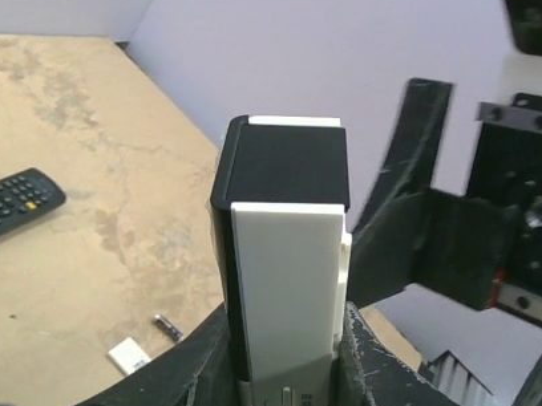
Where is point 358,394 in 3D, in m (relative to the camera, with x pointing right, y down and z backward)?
(0.014, 0.031, -0.081)

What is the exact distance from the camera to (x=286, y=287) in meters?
0.093

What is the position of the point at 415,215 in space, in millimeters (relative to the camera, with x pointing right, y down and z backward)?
(67, 6, -234)

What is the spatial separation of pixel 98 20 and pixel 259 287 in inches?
32.50

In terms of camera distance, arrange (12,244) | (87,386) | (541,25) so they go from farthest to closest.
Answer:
(12,244), (87,386), (541,25)

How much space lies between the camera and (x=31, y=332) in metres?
0.437

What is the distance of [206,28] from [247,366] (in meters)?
0.799

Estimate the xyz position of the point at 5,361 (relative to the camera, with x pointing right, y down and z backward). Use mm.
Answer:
(-202, 122, -408)

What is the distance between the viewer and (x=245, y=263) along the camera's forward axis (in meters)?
0.090

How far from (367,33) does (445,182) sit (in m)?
0.234

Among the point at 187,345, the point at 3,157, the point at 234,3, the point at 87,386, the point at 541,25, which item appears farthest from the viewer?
the point at 234,3

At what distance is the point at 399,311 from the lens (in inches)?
31.72

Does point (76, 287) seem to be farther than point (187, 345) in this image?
Yes

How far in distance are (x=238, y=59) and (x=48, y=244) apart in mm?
441

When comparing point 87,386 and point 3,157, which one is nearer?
point 87,386

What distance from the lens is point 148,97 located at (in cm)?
80.6

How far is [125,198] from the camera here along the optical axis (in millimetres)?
618

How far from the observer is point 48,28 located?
760mm

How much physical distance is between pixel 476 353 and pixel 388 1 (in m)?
0.533

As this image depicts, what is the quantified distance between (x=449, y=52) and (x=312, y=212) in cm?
66.4

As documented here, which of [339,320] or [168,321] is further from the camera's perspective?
[168,321]

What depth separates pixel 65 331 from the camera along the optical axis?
45.5 cm

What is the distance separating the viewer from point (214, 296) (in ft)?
1.933
